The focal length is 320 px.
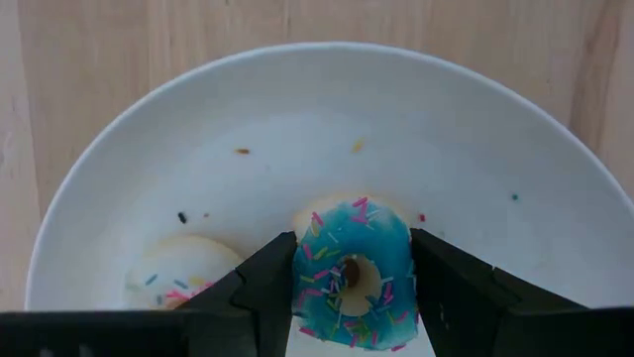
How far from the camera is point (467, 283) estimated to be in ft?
0.22

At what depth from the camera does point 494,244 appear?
10.5 cm

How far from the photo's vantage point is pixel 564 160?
0.276ft

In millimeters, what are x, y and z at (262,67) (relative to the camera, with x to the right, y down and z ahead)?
(-16, -31, 88)

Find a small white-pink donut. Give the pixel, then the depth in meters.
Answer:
(176, 281), 0.095 meters

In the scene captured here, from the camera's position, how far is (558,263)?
10.0 cm

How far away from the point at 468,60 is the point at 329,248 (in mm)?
72

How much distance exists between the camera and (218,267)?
9.8cm

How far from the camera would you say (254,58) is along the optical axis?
0.276 ft

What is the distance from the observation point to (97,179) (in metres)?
0.10

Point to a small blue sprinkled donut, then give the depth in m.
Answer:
(352, 270), 0.092 m

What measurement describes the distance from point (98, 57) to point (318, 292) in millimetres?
109

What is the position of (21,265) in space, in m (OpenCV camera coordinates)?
(-0.119, 0.033, 0.127)

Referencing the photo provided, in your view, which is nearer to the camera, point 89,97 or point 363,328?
point 363,328

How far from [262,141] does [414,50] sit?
0.06 metres

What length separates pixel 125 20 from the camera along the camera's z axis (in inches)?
4.25

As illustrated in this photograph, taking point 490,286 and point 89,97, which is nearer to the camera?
point 490,286

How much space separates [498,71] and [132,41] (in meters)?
0.12
